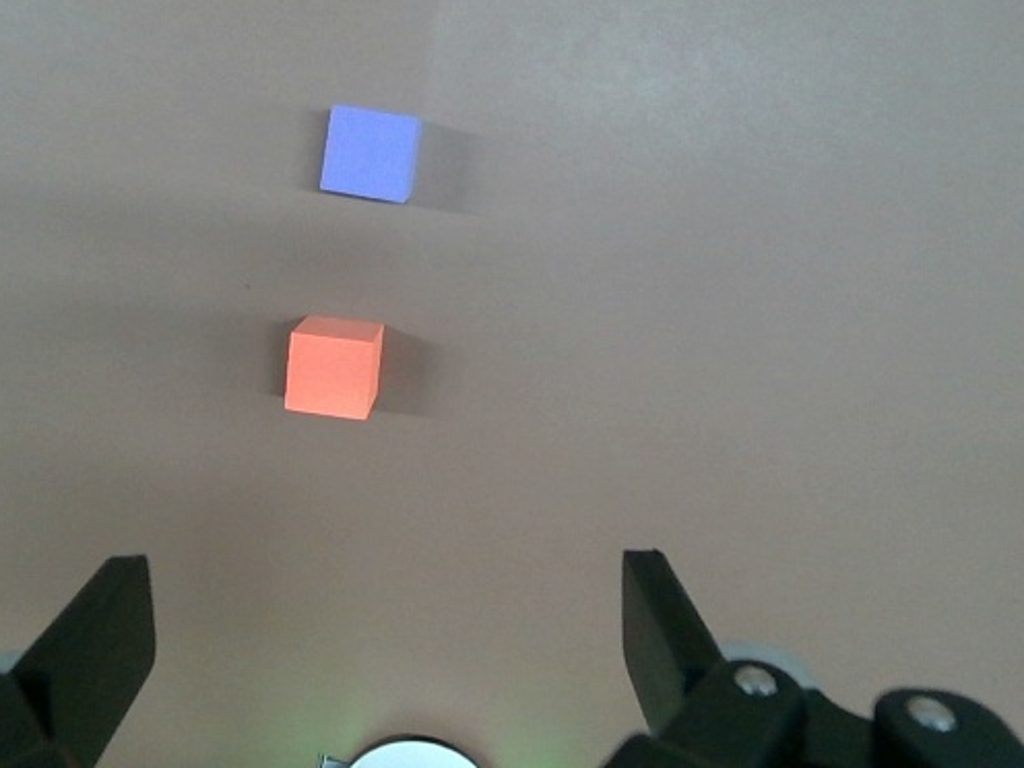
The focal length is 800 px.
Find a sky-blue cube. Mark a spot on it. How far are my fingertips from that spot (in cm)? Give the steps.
Where the fingertips would meet: at (388, 566), depth ≈ 16.4 cm
Sky-blue cube: at (368, 143), depth ≈ 56.1 cm
Forward = object depth − fingertip depth = 56.1 − 16.4 = 39.7 cm
Right of the fingertips ≈ -4.0 cm
Down from the fingertips ≈ -15.2 cm
Distance = √(forward² + right² + down²) = √(39.7² + (-4.0)² + (-15.2)²) = 42.7 cm
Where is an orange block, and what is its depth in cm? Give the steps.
Pixel: (333, 349)
Edges: (290, 363), (378, 371)
Size in the image = √((378 − 290)² + (371 − 363)²) = 88 px
Actual size ≈ 6.6 cm
Distance = focal length × actual size / size in the image = 800 × 6.6 / 88 = 60.0 cm
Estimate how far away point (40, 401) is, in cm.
67.7
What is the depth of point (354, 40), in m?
0.61
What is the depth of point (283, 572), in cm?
69.1
